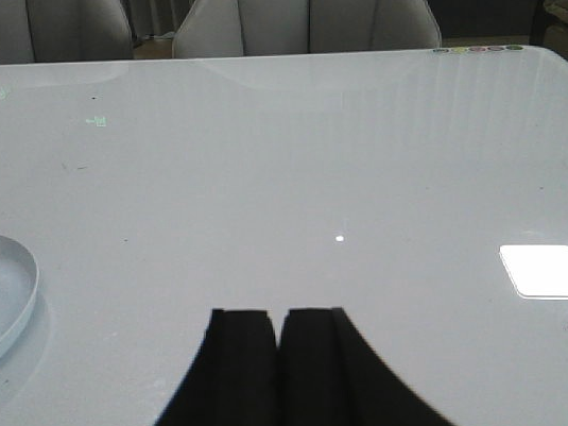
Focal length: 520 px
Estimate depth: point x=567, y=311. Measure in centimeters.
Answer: 34.8 centimeters
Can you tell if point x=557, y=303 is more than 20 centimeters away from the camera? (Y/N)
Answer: Y
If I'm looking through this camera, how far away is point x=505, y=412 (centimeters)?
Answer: 28.6 centimeters
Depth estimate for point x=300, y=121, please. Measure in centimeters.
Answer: 63.1 centimeters
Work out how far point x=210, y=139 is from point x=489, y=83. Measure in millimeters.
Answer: 391 millimeters
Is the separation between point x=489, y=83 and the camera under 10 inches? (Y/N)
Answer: N
